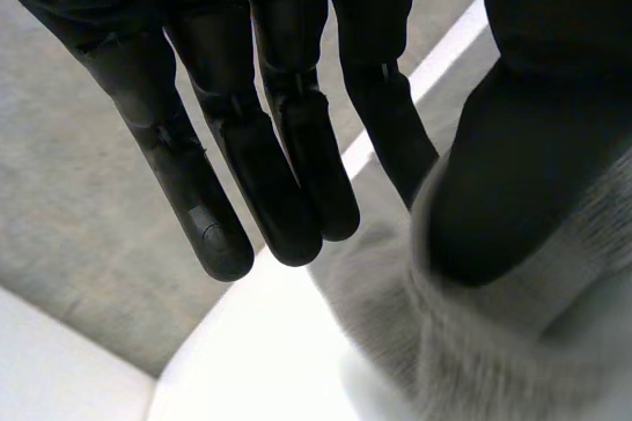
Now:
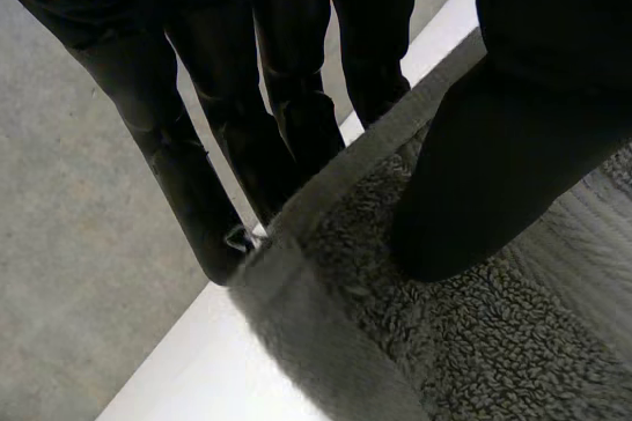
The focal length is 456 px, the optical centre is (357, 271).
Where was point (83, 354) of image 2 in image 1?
[170, 279]
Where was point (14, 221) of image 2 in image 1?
[107, 141]
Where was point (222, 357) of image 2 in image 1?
[296, 275]
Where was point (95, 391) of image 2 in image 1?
[181, 317]
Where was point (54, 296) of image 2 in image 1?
[144, 219]
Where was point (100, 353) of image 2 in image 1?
[185, 279]
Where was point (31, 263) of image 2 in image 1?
[123, 184]
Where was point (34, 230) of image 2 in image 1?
[124, 151]
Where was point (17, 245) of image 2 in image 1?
[110, 165]
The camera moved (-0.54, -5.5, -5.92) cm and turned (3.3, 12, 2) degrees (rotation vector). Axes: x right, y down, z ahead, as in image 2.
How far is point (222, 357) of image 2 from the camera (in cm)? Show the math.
Same point in image 1: (296, 275)
Lens distortion: small
Corrected for the turn = (296, 275) rotated by (-3.3, -12, -2) degrees = (195, 306)
Parallax in y = 306 - 357 = -51 px
Pixels from centre = 306 - 271 = 35 px
Depth = (focal length * move down - pixels from centre * move ahead) / parallax = (456 * (-5.5) - 35 * (-5.92)) / (-51) = (-2508 - (-207.2)) / (-51) = -2300.8 / (-51) = 45.1 cm
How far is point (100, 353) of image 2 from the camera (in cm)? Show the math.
Same point in image 1: (185, 279)
Lens distortion: small
Corrected for the turn = (185, 279) rotated by (-3.3, -12, -2) degrees = (65, 316)
Parallax in y = 316 - 353 = -37 px
Pixels from centre = 316 - 271 = 45 px
Depth = (focal length * move down - pixels from centre * move ahead) / parallax = (456 * (-5.5) - 45 * (-5.92)) / (-37) = (-2508 - (-266.4)) / (-37) = -2241.6 / (-37) = 60.6 cm
